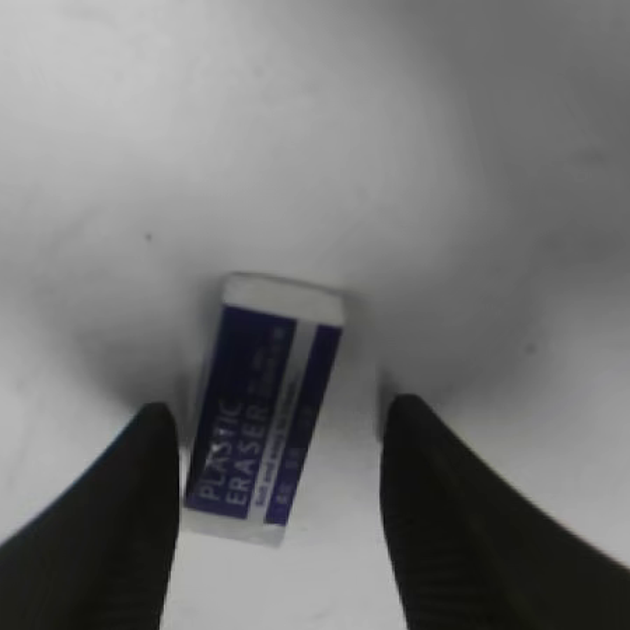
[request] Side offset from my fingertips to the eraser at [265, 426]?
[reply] left by 0.1 in
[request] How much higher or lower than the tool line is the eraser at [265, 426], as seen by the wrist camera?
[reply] up by 0.4 in
